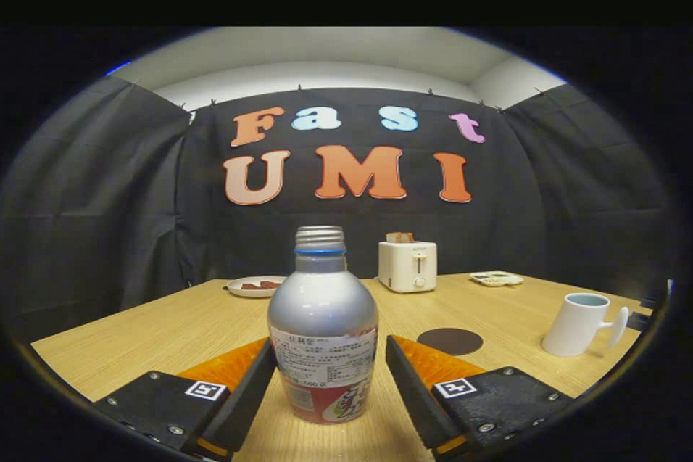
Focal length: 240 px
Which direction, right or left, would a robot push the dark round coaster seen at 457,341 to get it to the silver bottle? left
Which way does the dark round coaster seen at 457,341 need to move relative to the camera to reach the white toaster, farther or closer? farther
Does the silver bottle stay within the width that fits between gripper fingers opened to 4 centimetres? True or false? False
